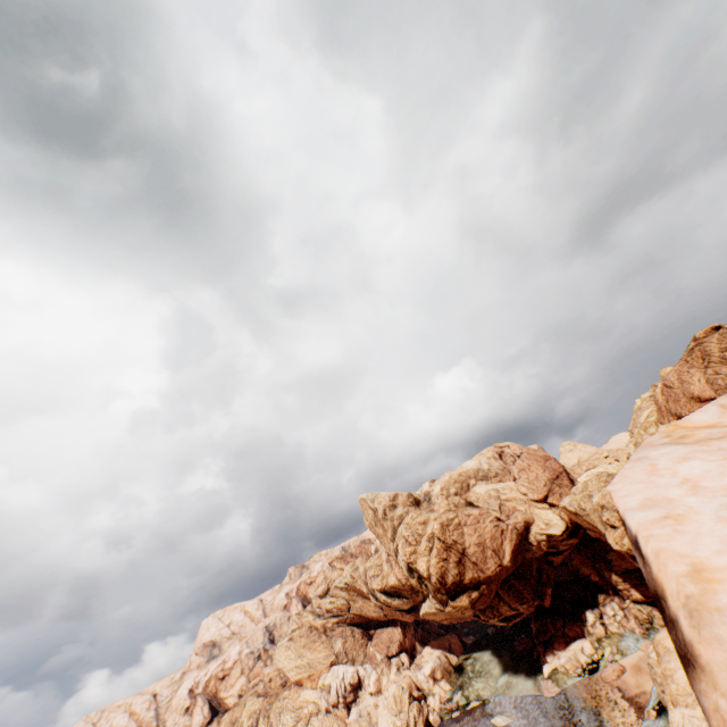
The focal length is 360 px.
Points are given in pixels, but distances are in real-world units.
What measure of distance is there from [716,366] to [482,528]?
147 feet

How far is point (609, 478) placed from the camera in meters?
61.7

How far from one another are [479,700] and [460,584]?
30677 millimetres

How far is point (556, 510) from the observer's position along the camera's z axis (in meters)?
73.5

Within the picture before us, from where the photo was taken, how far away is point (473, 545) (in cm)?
6631

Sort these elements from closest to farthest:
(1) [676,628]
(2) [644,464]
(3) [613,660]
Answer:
(1) [676,628], (2) [644,464], (3) [613,660]

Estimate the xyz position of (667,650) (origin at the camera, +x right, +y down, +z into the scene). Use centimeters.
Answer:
(3678, 3472, 4400)

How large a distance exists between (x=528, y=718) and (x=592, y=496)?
37.9 m

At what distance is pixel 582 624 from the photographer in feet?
237

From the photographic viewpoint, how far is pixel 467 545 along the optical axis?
6650 cm

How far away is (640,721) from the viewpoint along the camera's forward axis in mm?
47594

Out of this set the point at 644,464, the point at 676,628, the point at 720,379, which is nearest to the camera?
the point at 676,628

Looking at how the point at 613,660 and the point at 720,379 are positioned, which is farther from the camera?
the point at 613,660

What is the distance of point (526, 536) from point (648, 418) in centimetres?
3034

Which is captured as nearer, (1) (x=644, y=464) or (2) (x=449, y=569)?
(1) (x=644, y=464)

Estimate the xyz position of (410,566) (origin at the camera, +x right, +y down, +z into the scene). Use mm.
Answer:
(8924, 38384, 68812)

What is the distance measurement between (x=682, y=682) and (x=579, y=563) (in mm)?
42592

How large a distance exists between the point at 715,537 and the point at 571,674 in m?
88.5

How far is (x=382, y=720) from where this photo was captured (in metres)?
77.9

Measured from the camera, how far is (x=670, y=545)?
4.51m

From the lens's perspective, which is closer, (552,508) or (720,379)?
(720,379)

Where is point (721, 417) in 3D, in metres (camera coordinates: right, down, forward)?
(6.57, 0.99, 6.66)

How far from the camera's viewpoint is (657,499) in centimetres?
541
